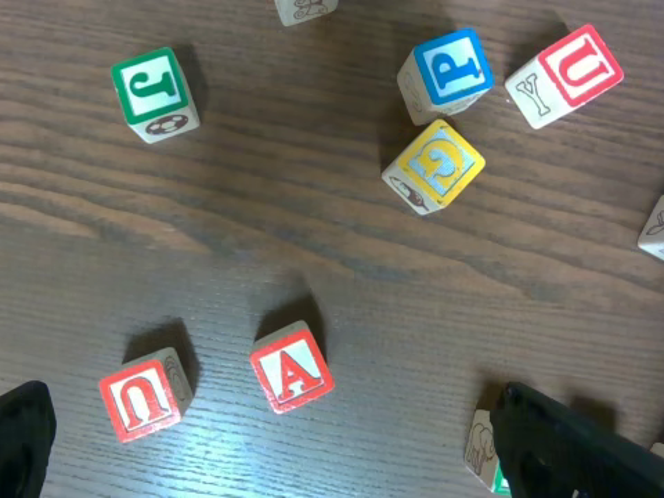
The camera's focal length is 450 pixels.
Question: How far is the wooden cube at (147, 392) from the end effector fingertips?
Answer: approximately 120 mm

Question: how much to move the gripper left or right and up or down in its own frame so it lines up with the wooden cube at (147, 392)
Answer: left 53 mm / down 72 mm

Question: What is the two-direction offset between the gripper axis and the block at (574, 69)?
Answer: right 138 mm / up 57 mm

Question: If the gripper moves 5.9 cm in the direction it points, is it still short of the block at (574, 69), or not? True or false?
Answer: true

